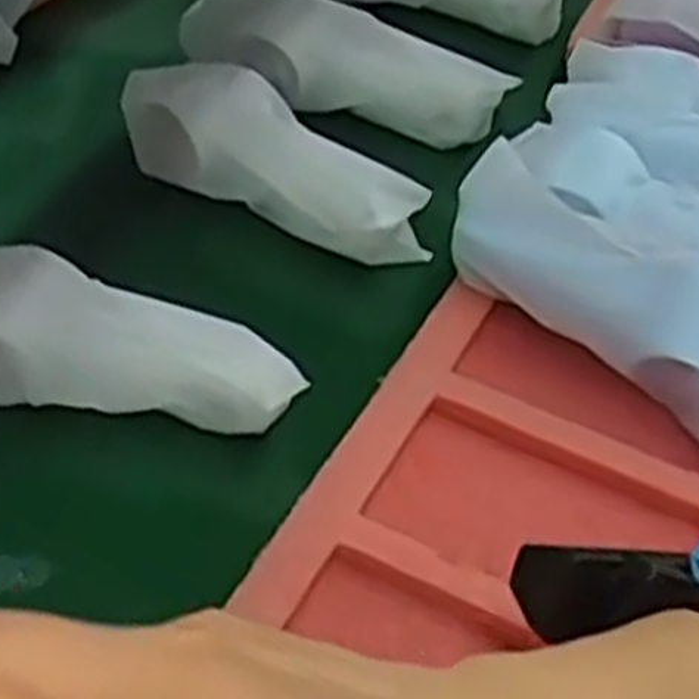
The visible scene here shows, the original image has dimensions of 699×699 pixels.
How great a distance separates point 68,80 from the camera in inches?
30.76

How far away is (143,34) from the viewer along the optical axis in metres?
0.888

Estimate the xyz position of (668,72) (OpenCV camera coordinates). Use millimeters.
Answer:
(172, -149, 618)

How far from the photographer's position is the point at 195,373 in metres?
0.505

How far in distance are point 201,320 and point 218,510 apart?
4.10 inches

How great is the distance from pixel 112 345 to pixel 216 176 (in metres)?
0.152

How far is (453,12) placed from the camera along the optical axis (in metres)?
0.761

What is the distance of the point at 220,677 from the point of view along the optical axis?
9.20 inches

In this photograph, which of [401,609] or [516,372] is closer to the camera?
[401,609]

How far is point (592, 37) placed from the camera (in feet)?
2.196

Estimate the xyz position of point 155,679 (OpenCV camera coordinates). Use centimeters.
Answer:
(-3.8, 6.5, 23.1)

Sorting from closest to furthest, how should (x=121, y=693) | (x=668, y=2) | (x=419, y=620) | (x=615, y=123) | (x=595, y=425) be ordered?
(x=121, y=693) < (x=419, y=620) < (x=595, y=425) < (x=615, y=123) < (x=668, y=2)

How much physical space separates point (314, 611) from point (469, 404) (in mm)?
120

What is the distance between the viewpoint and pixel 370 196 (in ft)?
1.919

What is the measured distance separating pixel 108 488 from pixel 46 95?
0.333 m

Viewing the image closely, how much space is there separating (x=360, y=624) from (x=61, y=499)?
16.8 cm

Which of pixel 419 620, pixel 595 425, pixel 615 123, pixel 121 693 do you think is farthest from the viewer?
pixel 615 123

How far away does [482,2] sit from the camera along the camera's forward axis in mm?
743

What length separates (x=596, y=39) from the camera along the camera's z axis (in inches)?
26.34

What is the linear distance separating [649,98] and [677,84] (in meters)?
0.024

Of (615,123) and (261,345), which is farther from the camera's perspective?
(615,123)

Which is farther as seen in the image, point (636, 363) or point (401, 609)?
point (636, 363)

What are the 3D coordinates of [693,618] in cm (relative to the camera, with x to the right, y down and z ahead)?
(10.4, 8.1, 34.9)
